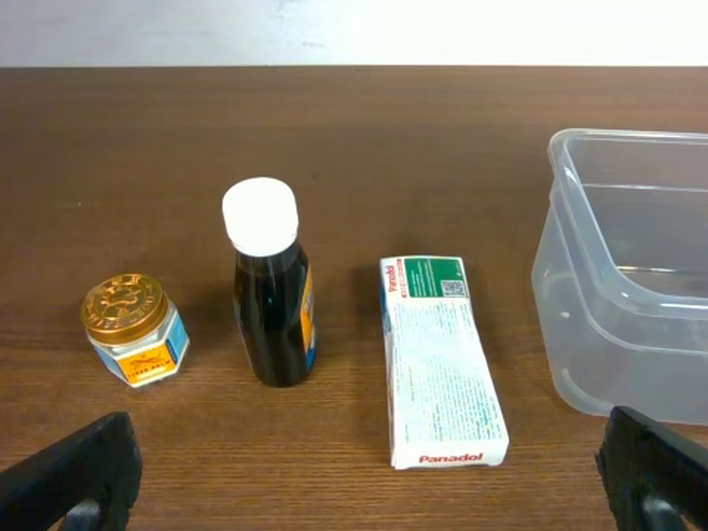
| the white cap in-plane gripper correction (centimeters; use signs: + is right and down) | -4.7, -0.8 |
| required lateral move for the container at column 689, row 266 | right |
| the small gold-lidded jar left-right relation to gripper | left |
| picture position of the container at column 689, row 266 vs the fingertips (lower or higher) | higher |
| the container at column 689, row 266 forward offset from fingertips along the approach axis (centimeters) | 22.1 |
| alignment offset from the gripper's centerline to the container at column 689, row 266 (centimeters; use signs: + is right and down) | 21.4, 7.0 |
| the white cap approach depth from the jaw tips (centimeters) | 11.6 |
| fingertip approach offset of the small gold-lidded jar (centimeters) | 12.1 |
